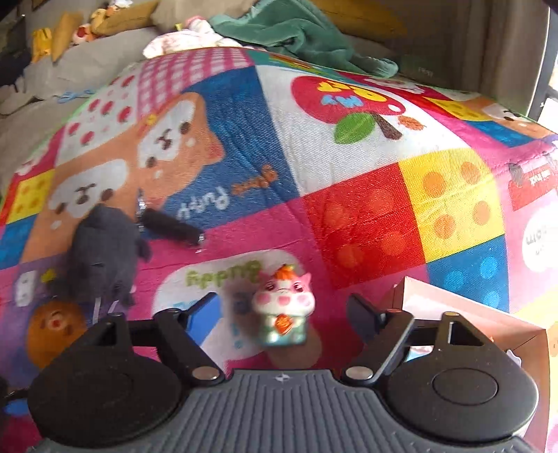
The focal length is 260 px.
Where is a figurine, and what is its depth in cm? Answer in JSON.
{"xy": [283, 308], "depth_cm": 19.3}
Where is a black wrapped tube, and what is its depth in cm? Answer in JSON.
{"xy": [171, 227], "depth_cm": 25.3}
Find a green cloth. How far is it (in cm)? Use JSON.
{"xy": [296, 31], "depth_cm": 51.7}
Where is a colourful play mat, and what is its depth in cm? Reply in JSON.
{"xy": [366, 216], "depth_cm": 22.9}
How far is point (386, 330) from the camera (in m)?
0.078
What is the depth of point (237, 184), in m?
0.270
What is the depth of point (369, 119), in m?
0.222
